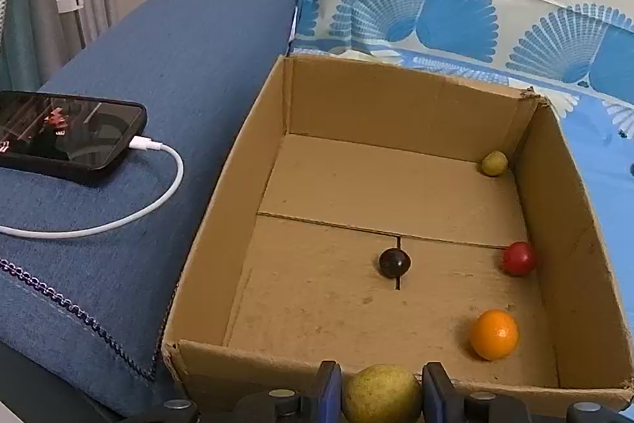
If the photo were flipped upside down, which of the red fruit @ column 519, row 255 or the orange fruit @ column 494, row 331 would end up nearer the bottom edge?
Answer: The red fruit
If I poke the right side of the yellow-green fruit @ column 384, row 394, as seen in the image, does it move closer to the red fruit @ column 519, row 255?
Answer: No
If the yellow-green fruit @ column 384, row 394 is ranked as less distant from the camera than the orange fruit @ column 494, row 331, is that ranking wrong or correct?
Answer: Correct
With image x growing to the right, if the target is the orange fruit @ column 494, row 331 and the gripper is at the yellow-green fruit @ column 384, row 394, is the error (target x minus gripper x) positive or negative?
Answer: Positive
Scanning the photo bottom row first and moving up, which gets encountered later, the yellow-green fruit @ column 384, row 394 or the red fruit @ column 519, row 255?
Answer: The red fruit
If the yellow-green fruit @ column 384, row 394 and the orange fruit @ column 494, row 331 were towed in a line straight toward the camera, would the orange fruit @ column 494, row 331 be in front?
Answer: No
